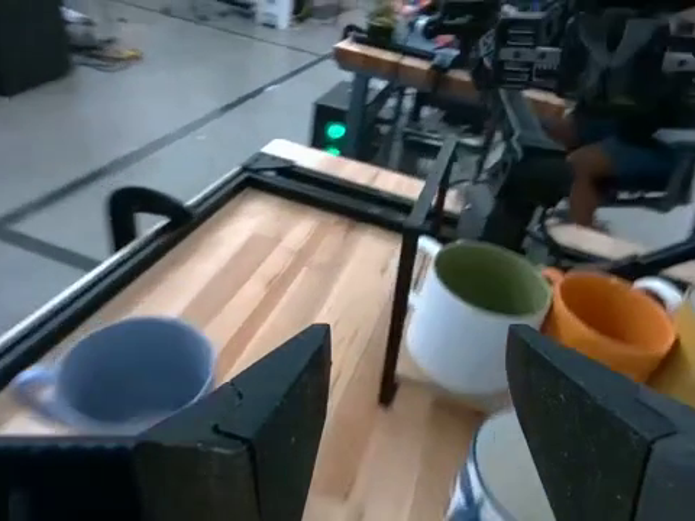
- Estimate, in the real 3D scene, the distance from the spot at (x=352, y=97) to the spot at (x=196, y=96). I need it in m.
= 2.20
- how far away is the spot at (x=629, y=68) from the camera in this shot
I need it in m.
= 0.34
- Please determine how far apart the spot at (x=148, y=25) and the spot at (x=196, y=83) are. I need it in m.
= 1.57
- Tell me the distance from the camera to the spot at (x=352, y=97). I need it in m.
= 1.75
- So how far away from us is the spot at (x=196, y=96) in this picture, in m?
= 3.54
